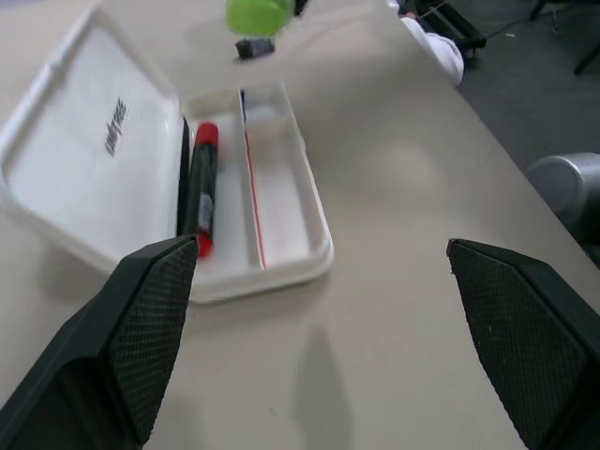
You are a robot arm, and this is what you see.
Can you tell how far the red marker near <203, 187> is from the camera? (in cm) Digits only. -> 22.9
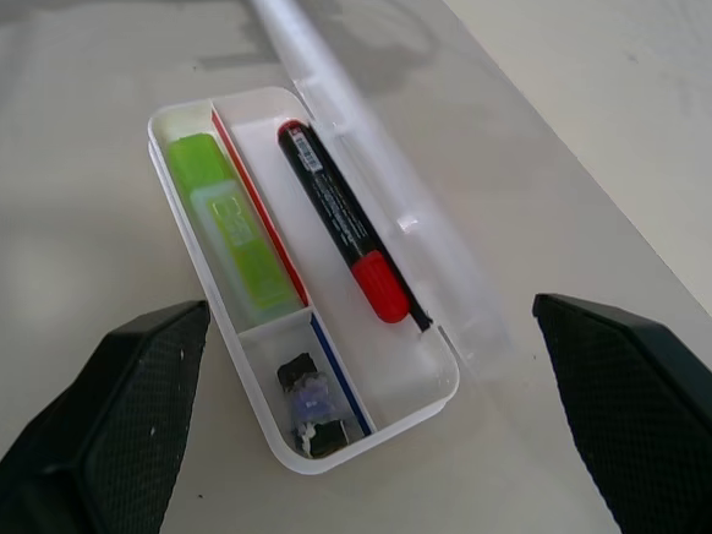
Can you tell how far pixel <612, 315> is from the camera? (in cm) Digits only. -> 8.3
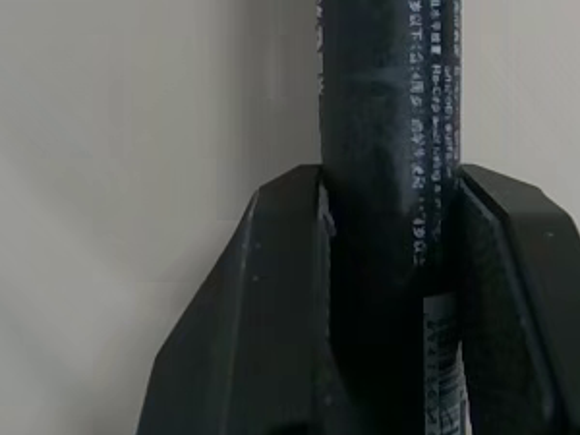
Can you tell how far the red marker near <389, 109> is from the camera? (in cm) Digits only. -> 8.2
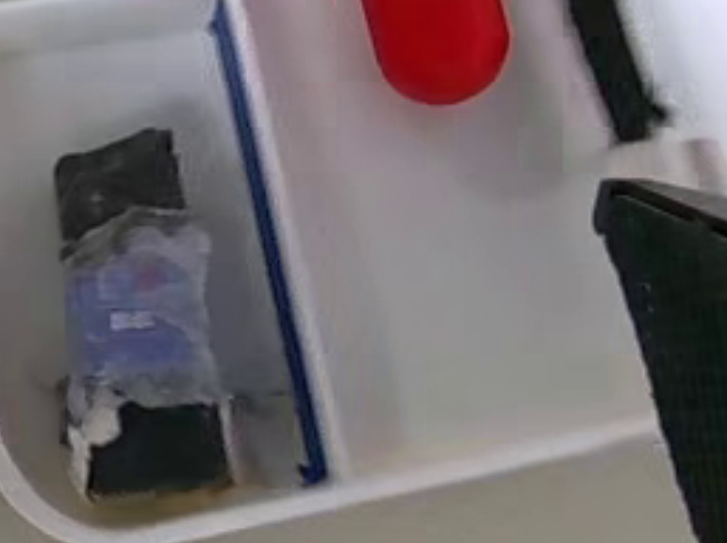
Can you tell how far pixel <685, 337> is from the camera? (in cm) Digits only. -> 9.5
